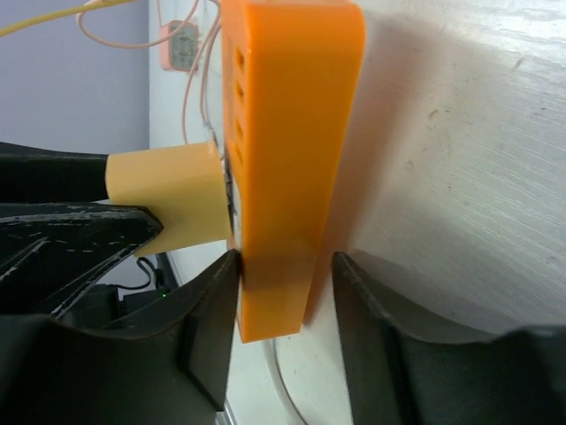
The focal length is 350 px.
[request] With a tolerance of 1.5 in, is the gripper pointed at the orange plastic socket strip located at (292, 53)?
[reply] No.
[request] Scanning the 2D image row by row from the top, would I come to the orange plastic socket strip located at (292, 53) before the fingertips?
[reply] Yes.
